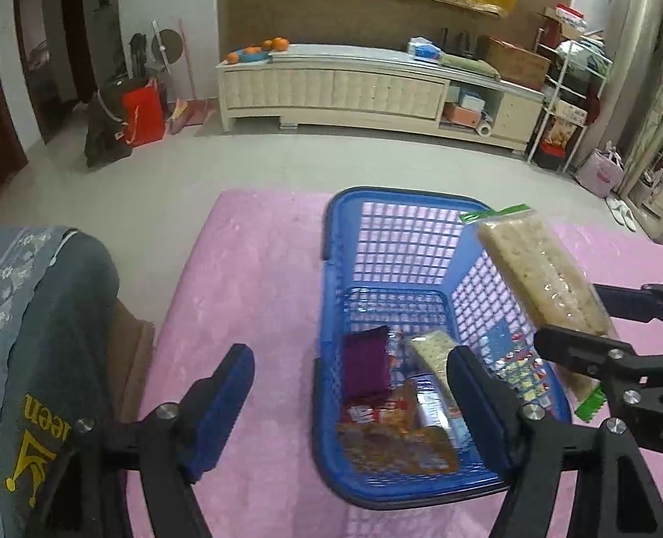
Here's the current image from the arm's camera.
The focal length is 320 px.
Q1. Quick one: depth of the purple packet seen at 367,368?
A1. About 11.0 inches

Q2. Guess how far the orange packet seen at 395,443 is from the lens.
A2. About 8.1 inches

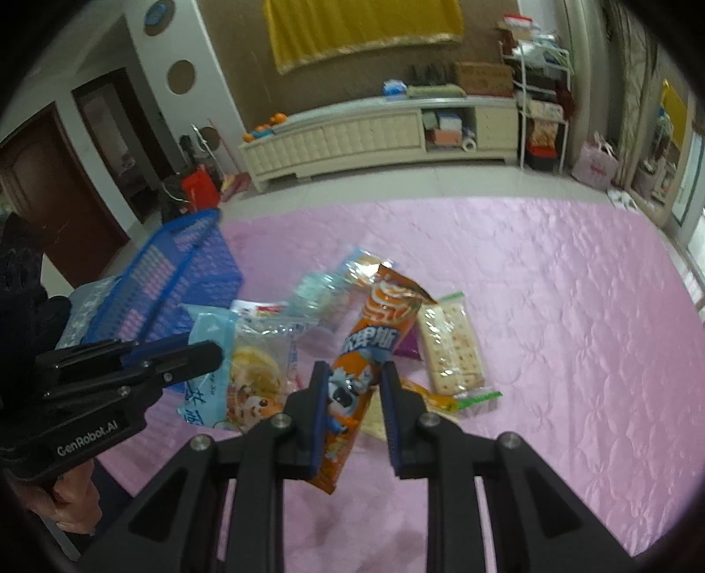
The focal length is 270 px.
Q3. Quick one: depth of the orange wrapper seen at 370,353?
A3. About 4.1 inches

Q4. Guess how far the spot at pixel 581,260 is from the lens.
A4. About 11.3 inches

